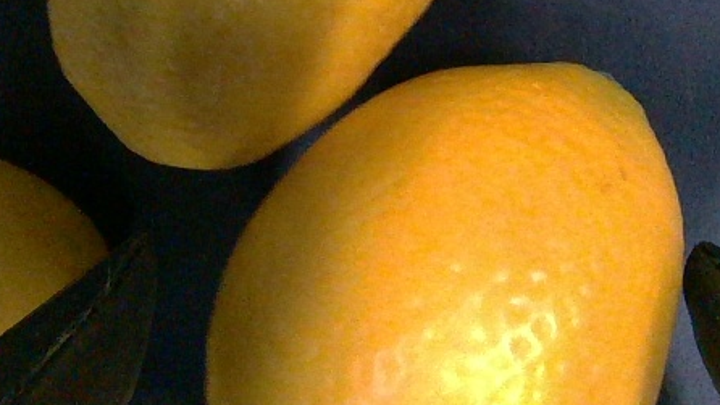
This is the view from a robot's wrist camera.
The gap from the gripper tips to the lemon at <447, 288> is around 2.8 centimetres.
